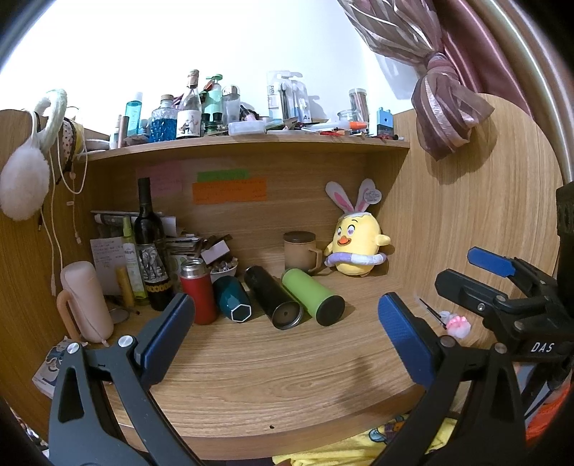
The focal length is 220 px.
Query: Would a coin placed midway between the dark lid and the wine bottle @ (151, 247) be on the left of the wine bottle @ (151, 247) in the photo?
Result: No
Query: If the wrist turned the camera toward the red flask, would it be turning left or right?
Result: Left
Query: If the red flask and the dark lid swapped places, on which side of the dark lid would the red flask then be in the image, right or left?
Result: Right
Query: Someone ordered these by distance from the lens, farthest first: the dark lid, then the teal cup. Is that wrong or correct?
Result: Correct
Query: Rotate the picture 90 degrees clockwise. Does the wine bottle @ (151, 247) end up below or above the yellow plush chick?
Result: Above
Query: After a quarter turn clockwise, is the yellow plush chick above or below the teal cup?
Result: Below
